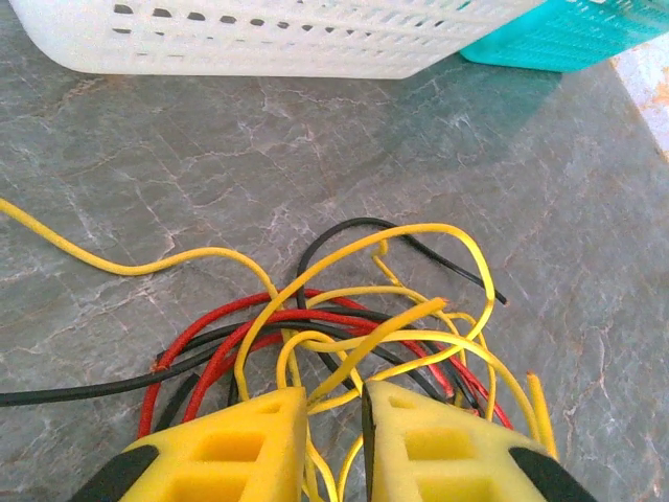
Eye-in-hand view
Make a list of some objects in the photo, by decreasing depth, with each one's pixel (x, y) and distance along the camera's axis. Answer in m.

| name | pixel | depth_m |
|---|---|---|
| teal plastic basket | [558, 36] | 0.289 |
| black wire | [455, 377] | 0.185 |
| red wire | [463, 370] | 0.184 |
| white plastic basket | [366, 39] | 0.179 |
| yellow wire | [356, 446] | 0.153 |
| yellow wire | [329, 481] | 0.136 |
| yellow wire | [305, 336] | 0.135 |
| yellow wire | [309, 463] | 0.133 |
| black wire | [171, 409] | 0.129 |
| black wire | [104, 389] | 0.118 |

